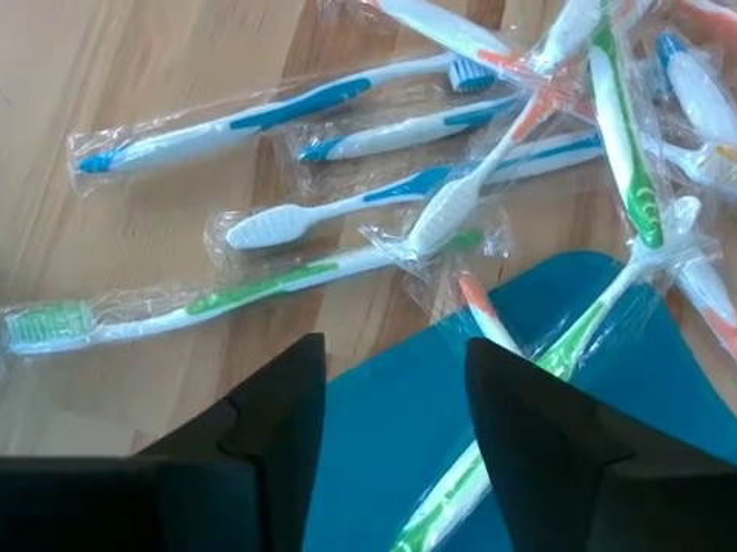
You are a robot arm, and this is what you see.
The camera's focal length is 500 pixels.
Is it the case that pixel (x=558, y=114) lies farther from the camera than pixel (x=504, y=396)? (yes/no)

yes

Kindly provide the distance between pixel (x=558, y=114) and pixel (x=26, y=100).

0.216 meters

Roughly how much farther back than pixel (x=290, y=469) is pixel (x=429, y=273)?

0.131 meters

please estimate depth for pixel (x=492, y=178)

0.207 meters

Pixel (x=504, y=396) and pixel (x=550, y=195): distance?

0.151 meters

Distance from camera to pixel (x=550, y=195): does it exceed 0.5 meters? (yes/no)

no

What depth would a depth sensor at the camera report for pixel (x=26, y=100)?

0.202 meters

